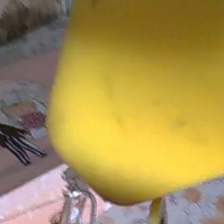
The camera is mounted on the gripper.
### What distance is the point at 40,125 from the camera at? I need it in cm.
Around 39.6 cm.

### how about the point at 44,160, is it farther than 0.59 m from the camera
No.

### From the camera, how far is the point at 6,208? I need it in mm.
Around 327 mm.

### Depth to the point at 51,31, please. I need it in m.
Around 0.788 m.

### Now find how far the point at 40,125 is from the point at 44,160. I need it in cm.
Around 5.0 cm.

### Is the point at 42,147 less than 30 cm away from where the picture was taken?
No.

